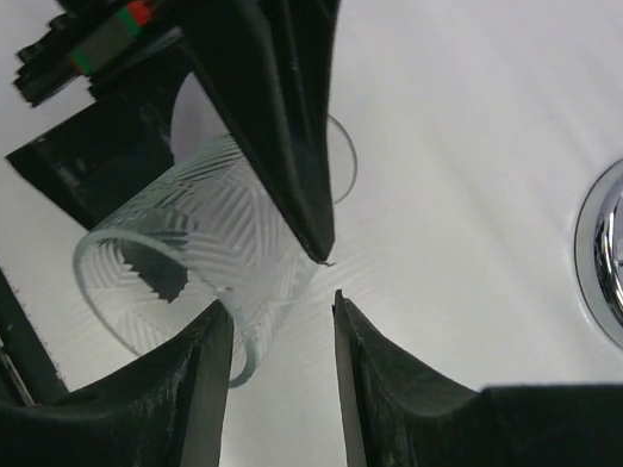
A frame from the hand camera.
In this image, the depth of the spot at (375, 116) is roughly 295 millimeters.
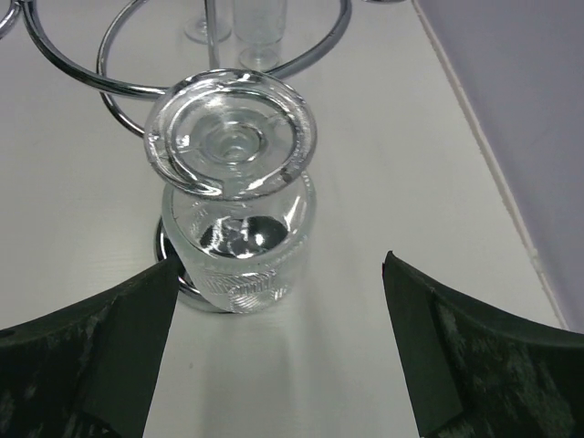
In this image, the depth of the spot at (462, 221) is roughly 400 millimeters.
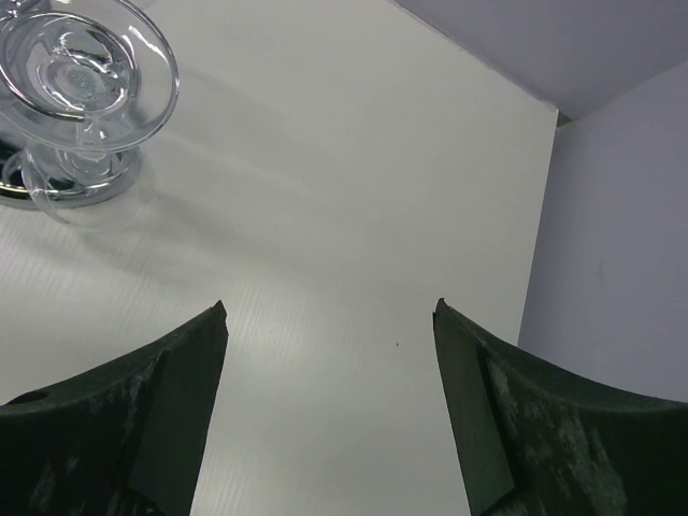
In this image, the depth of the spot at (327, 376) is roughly 416 millimeters.
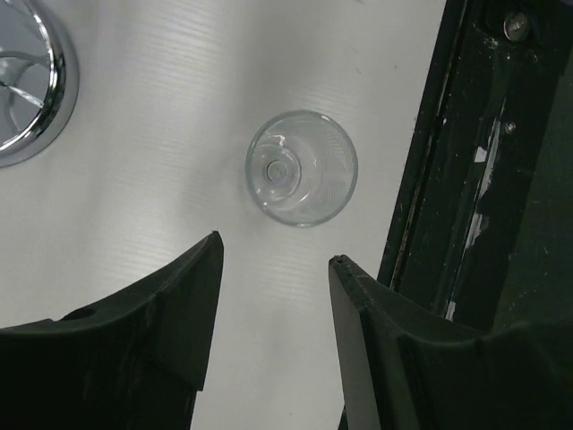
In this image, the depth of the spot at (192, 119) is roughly 293 millimeters.
